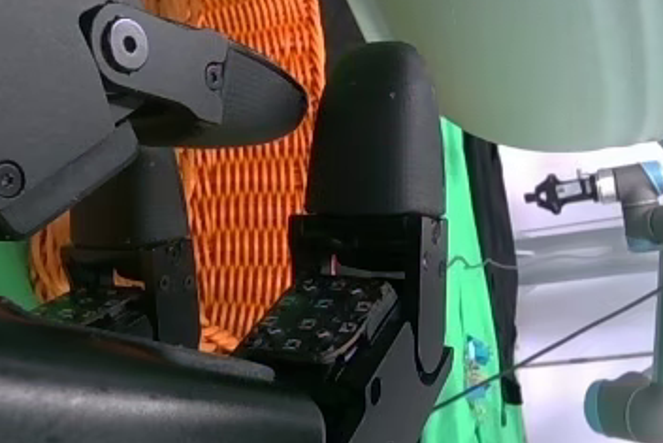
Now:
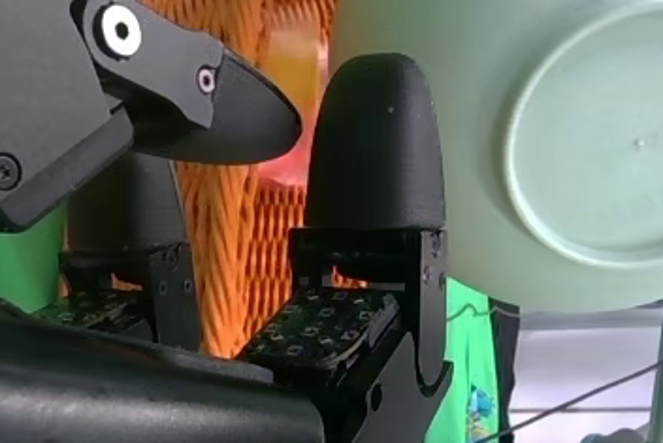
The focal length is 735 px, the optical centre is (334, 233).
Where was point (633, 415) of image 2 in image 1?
[639, 360]
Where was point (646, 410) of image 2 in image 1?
[651, 352]
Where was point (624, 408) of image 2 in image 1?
[630, 354]
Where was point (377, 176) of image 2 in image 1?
moved
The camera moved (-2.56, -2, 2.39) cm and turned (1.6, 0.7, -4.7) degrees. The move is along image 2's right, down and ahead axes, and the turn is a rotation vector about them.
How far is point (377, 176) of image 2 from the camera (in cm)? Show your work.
Match in image 1: it moved, so can't triangulate
Estimated depth ≈ 13.1 cm
